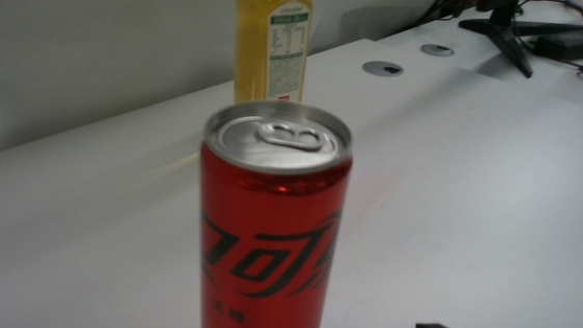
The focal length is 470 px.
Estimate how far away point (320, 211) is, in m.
0.168
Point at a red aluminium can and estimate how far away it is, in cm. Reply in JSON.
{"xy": [272, 246], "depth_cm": 16.9}
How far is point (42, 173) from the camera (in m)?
0.371
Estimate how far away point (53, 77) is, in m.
0.416
